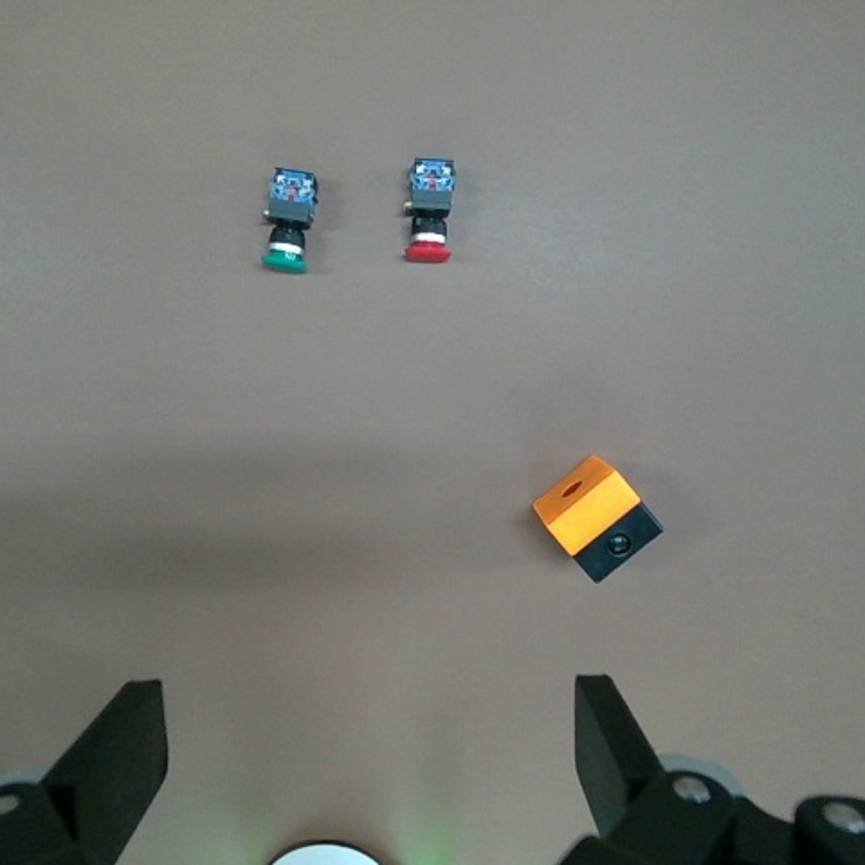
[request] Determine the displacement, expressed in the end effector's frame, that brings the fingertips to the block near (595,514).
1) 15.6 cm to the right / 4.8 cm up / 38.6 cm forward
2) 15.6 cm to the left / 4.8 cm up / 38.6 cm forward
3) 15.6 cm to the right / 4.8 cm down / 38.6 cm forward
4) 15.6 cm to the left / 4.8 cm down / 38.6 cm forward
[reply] 3
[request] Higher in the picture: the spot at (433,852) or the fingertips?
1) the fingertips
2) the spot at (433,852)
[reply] 1
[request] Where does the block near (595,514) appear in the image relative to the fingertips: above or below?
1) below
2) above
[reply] 2
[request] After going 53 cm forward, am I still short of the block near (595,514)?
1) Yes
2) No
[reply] 2
